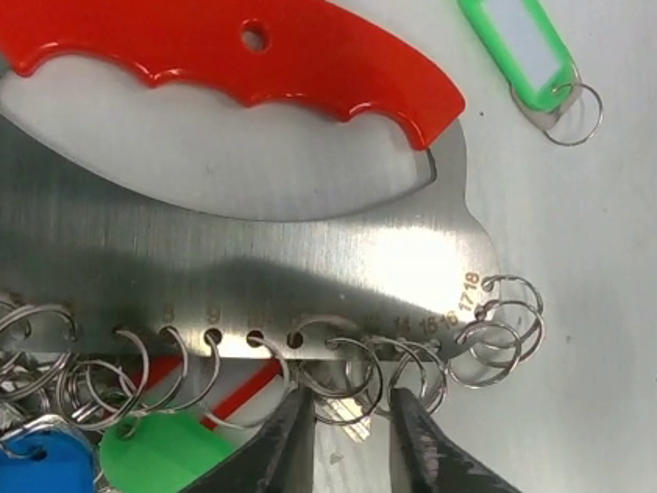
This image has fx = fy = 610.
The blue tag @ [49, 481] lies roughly 6.8 cm from the fingertips.
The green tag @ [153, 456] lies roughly 4.7 cm from the fingertips.
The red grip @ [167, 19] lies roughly 9.6 cm from the fingertips.
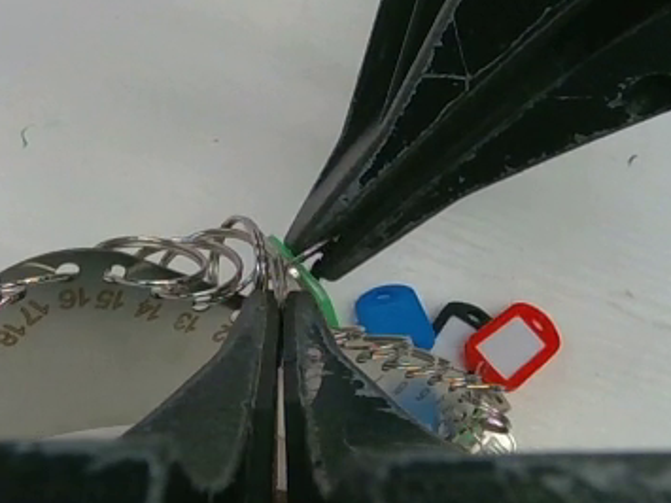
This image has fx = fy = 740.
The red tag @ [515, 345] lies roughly 13.8 cm from the fingertips.
